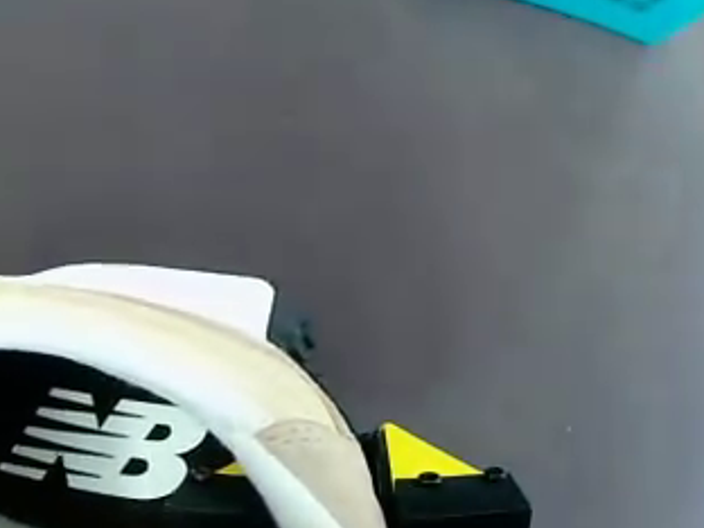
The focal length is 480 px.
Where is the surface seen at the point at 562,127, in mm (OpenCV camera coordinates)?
(189, -121, 383)

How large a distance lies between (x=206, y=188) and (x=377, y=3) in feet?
0.67

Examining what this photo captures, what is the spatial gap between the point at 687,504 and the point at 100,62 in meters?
0.71

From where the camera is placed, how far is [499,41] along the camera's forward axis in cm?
37.3

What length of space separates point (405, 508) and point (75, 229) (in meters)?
0.26

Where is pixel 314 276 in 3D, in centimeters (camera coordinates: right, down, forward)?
(-2.3, 0.8, 29.7)

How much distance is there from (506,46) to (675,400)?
39.4 cm

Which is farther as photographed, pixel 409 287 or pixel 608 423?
pixel 608 423

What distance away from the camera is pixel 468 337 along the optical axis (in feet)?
1.07

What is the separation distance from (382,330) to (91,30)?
0.29 m

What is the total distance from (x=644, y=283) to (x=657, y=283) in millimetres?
24

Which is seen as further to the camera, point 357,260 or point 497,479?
point 357,260

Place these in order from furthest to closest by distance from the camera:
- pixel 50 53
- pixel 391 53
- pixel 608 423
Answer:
1. pixel 608 423
2. pixel 391 53
3. pixel 50 53

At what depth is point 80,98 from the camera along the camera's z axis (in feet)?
0.85

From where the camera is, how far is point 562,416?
347 mm

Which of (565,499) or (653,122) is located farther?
(653,122)

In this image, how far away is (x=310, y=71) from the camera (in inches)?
12.30

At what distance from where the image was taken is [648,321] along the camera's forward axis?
1.290 ft

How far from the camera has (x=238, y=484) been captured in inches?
3.40

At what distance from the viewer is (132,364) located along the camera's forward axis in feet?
0.25

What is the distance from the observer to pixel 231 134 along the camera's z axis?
290 millimetres

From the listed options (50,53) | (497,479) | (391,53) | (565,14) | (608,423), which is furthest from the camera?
(565,14)

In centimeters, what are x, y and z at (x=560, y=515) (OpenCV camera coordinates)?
(17.8, 21.6, 33.7)
